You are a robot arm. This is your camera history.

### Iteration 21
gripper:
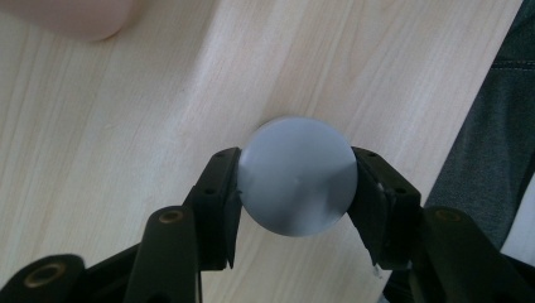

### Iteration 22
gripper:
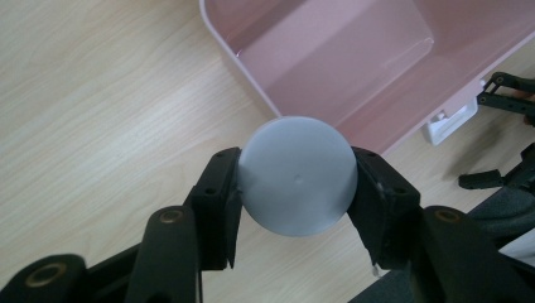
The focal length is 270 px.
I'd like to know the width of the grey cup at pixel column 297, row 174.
4.0 centimeters
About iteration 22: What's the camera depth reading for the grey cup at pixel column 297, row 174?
9.0 centimeters
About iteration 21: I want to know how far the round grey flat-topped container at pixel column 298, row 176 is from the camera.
8.9 centimeters
